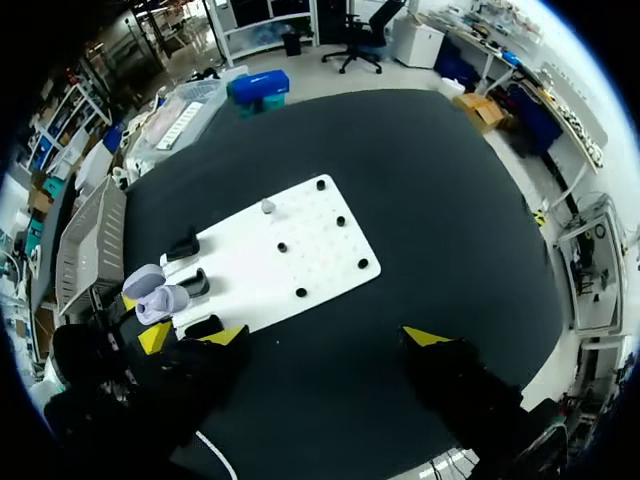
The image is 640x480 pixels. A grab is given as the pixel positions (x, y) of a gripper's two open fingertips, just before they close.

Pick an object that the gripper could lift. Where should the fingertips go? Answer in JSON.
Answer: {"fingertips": [[271, 224], [274, 200]]}

